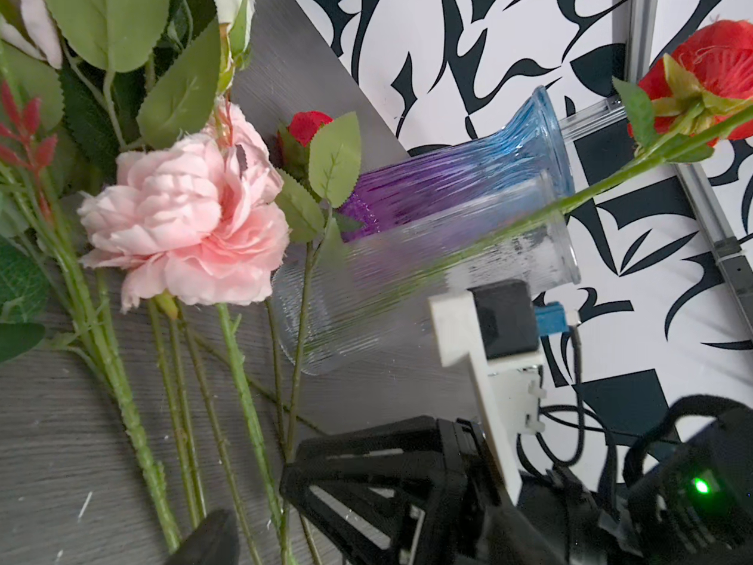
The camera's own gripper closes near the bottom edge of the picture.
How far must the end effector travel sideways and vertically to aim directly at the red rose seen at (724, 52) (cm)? Right: 25.4 centimetres and up: 10.9 centimetres
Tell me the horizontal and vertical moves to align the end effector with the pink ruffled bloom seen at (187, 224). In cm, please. Left: 5.7 centimetres and up: 5.0 centimetres
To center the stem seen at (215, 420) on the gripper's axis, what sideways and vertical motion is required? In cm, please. Left: 7.9 centimetres and down: 6.7 centimetres
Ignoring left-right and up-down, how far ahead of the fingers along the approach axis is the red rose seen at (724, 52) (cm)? About 25.3 centimetres
